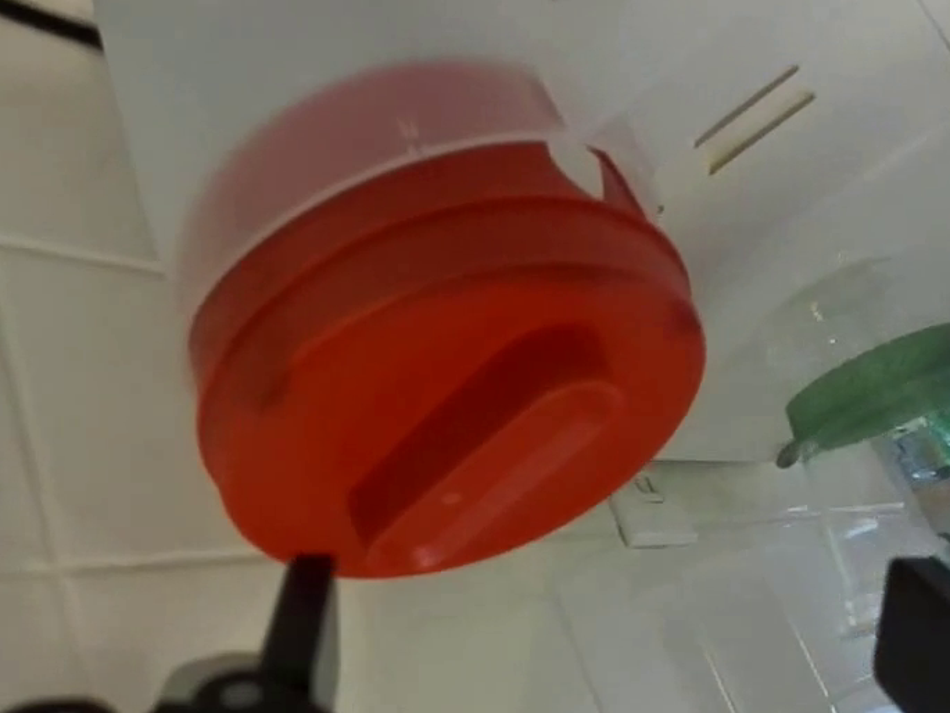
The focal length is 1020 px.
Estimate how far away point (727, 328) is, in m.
0.336
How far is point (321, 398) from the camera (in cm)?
20.0
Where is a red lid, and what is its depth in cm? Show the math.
Pixel: (447, 341)
Edges: (209, 469), (676, 257)
Span in pixels = √((676 - 209)² + (469 - 257)²) = 513 px
Physical span ≈ 10.6 cm
Distance from the camera = focal length × physical span / span in pixels = 1020 × 10.6 / 513 = 21.1 cm
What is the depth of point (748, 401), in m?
0.417
